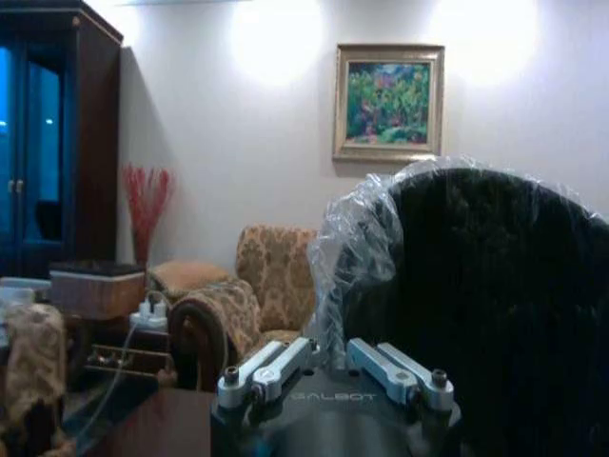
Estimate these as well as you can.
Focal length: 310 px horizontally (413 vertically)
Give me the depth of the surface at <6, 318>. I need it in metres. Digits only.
1.074

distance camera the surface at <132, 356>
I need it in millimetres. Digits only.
1692

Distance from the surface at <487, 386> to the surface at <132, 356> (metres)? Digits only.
1.878

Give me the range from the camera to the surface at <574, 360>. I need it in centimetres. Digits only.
21.6

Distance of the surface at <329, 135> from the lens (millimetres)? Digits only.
2442

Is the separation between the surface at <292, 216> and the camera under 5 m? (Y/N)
Y

